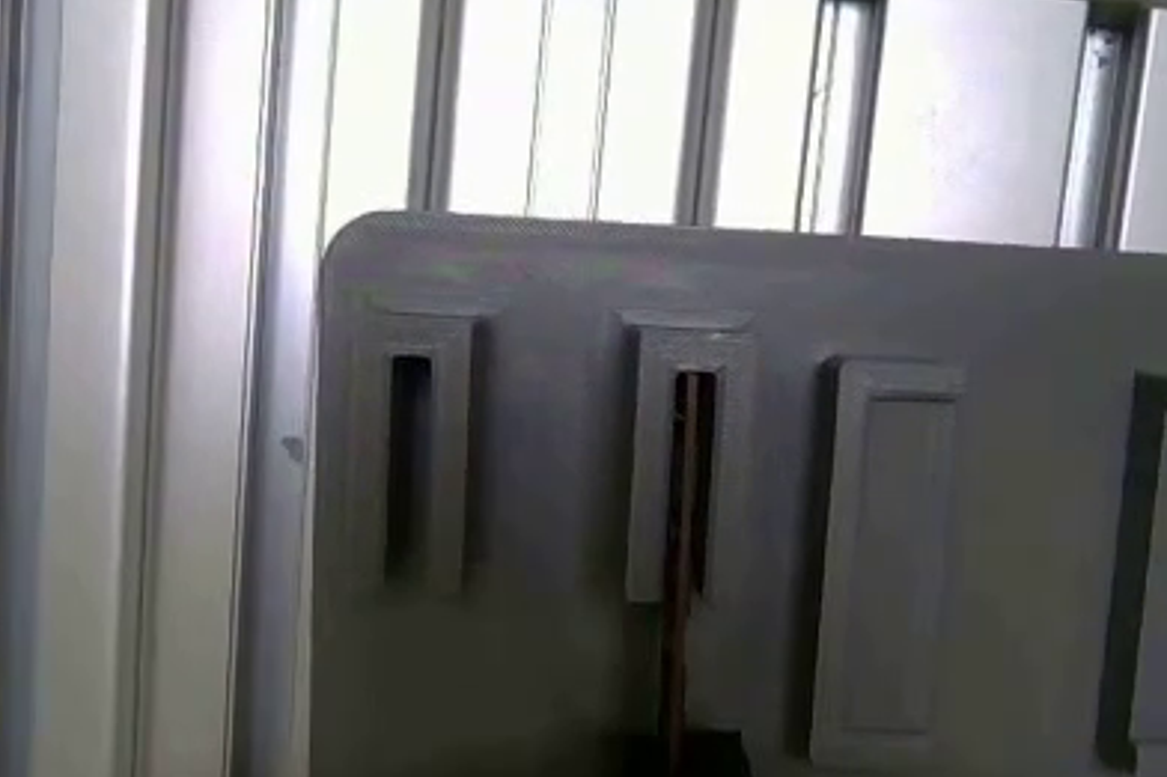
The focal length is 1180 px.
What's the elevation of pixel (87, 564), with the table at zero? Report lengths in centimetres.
About 0.0 centimeters
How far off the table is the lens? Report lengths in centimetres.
About 17.7 centimeters
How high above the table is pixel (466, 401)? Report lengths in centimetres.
About 1.5 centimeters
